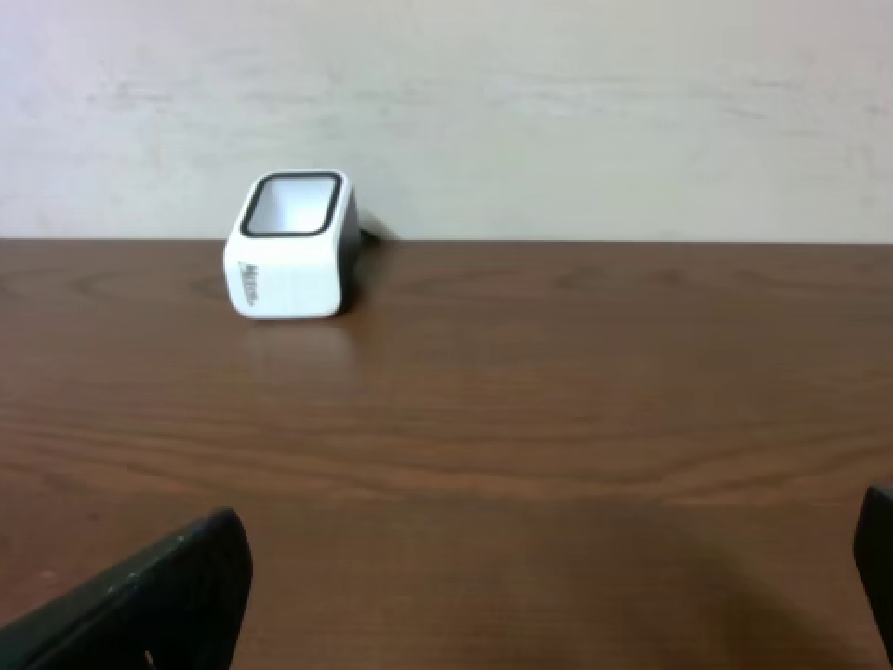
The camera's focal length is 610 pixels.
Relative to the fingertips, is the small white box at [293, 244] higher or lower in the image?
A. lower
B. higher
B
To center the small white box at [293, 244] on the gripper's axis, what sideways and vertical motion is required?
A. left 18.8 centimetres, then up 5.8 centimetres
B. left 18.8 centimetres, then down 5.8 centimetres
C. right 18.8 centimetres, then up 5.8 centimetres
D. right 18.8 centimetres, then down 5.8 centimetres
B
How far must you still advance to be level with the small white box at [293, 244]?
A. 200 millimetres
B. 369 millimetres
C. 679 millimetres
B
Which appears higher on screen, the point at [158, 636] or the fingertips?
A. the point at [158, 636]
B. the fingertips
B
